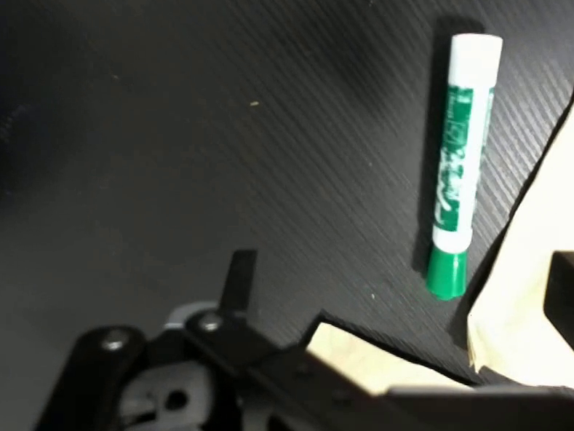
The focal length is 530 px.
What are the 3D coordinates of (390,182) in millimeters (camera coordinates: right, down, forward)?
(46, -15, 238)

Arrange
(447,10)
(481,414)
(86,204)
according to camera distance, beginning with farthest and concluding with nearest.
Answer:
(86,204) → (447,10) → (481,414)

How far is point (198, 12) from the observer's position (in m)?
0.209

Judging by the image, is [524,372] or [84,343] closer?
[84,343]

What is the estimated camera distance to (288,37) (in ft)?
0.697

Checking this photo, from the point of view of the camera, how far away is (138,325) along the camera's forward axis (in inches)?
11.07

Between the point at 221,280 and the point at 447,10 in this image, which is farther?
the point at 221,280

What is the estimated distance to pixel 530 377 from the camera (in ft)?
0.874

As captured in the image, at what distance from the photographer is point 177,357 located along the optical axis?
0.369ft

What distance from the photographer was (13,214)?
254mm

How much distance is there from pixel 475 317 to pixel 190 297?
14.2 cm

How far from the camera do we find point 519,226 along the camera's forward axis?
9.59 inches

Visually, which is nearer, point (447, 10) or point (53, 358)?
point (447, 10)

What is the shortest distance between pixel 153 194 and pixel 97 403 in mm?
164

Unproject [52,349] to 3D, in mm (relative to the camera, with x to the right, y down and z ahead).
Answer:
(-126, 72, 291)

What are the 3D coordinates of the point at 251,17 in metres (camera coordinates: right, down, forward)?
(-0.014, -0.078, 0.210)

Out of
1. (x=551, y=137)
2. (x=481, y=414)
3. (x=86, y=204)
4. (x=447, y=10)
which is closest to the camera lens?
(x=481, y=414)

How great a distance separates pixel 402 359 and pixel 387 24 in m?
0.170

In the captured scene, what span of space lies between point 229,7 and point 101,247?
0.129 meters

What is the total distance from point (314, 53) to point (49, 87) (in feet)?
0.366

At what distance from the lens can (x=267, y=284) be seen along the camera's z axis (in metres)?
0.266

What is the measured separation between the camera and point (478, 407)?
9.2 centimetres

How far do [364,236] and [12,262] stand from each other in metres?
0.173
